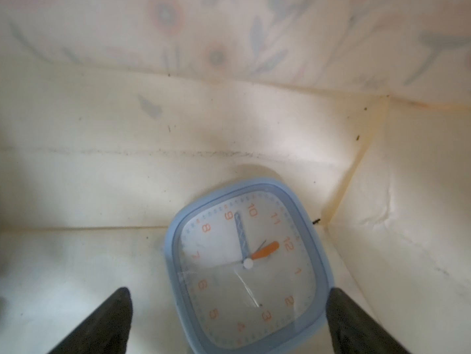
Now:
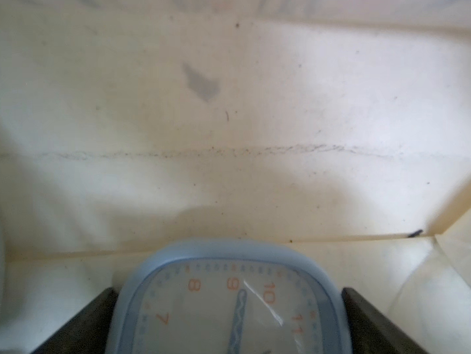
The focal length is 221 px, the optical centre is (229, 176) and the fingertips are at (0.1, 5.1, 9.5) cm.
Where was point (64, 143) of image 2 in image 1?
[54, 141]
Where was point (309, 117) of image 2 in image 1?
[225, 133]
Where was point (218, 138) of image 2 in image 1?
[163, 143]
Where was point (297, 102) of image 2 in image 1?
[215, 122]
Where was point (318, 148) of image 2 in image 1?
[235, 154]
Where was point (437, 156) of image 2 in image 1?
[313, 162]
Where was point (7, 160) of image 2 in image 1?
[11, 151]
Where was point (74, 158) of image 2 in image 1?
[60, 152]
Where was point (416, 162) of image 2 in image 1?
[301, 166]
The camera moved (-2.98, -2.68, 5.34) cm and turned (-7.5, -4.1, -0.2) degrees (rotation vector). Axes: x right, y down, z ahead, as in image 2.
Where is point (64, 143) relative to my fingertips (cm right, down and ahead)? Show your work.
Same point in image 1: (54, 141)
Lens distortion: small
Without the rotation = (54, 141) rotated by (7.5, 4.1, 0.2) degrees = (74, 113)
Disparity in y = 113 − 143 = -30 px
Pixels from centre = 113 − 176 = -63 px
Depth = (focal length × move down − pixels from centre × move ahead) / disparity = (221 × (-2.68) − (-63) × 5.34) / (-30) = (-592.28 − (-336.42)) / (-30) = -255.86 / (-30) = 8.5 cm
Right of the camera = (x − centre x) × depth / focal length = (64 − 229) × 8.5 / 221 = -6.3 cm
Down from the camera = (y − centre y) × depth / focal length = (143 − 176) × 8.5 / 221 = -1.3 cm
Offset = (right, down, depth) − fingertips = (-6.3, -1.3, 8.5) − (0.1, 5.1, 9.5) = (-6.4, -6.4, -1.0) cm
Between the fingers? no
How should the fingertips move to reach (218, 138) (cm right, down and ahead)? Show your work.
Same point in image 1: (163, 143)
Lens distortion: small
Without the rotation = (163, 143) rotated by (7.5, 4.1, 0.2) degrees = (178, 113)
Disparity in x = 178 − 218 = -40 px
Pixels from centre = 178 − 229 = -51 px
Depth = (focal length × move right − pixels from centre × move ahead) / disparity = (221 × (-2.98) − (-51) × 5.34) / (-40) = (-658.58 − (-272.34)) / (-40) = -386.24 / (-40) = 9.7 cm
Right of the camera = (x − centre x) × depth / focal length = (218 − 229) × 9.7 / 221 = -0.5 cm
Down from the camera = (y − centre y) × depth / focal length = (138 − 176) × 9.7 / 221 = -1.7 cm
Offset = (right, down, depth) − fingertips = (-0.5, -1.7, 9.7) − (0.1, 5.1, 9.5) = (-0.6, -6.8, 0.2) cm
Between the fingers? no
